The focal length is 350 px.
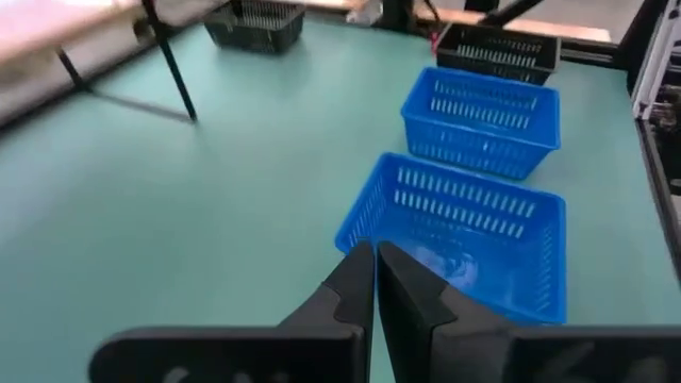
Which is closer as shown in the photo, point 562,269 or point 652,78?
point 562,269

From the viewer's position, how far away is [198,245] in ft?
1.03

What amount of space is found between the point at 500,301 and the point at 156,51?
2.060 ft

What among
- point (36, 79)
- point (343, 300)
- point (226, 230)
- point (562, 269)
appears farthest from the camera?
point (36, 79)

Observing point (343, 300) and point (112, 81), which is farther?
point (112, 81)

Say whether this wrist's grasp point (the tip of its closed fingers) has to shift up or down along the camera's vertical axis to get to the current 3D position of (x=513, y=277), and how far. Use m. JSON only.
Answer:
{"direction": "down", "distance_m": 0.049}

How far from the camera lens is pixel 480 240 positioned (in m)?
0.31

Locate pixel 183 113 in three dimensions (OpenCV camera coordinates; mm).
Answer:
(-213, -109, 457)

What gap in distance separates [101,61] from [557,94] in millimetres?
647

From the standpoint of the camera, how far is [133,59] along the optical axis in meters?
0.56

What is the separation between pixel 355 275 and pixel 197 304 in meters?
0.24

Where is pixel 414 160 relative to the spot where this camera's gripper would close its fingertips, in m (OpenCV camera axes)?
(0.051, -0.049, 0.186)

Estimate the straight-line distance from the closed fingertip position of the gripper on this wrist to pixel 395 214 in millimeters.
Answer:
227

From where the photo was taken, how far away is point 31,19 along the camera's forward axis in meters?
0.29

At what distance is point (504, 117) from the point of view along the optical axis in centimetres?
41.0

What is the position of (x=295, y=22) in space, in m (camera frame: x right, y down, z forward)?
(-0.080, -0.284, 0.567)

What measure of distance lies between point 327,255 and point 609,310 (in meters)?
0.23

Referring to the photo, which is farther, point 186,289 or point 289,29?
point 289,29

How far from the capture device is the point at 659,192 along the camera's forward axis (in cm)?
34.7

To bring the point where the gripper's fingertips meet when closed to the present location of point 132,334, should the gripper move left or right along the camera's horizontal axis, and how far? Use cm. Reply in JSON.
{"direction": "left", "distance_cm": 3.1}

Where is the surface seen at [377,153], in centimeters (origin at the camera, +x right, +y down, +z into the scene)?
(3.9, -4.7, 39.6)

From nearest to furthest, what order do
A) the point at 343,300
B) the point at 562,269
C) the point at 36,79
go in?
the point at 343,300
the point at 562,269
the point at 36,79

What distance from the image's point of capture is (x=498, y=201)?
286 millimetres

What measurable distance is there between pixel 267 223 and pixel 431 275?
26.8 cm

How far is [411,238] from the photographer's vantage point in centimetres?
31.3

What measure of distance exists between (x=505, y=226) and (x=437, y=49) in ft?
0.92

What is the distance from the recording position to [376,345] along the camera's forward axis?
25.1cm
